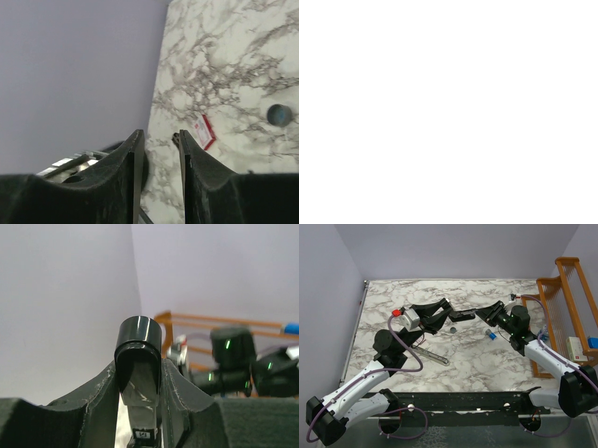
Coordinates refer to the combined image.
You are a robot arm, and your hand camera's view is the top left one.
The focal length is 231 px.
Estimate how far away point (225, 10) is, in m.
0.508
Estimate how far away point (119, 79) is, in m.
0.799
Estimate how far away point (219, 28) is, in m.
0.516
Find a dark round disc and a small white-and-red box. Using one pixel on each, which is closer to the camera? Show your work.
Dark round disc: pixel (279, 114), depth ≈ 33.2 cm
Small white-and-red box: pixel (205, 132), depth ≈ 48.4 cm
Comparison: 33.2 < 48.4
Answer: dark round disc
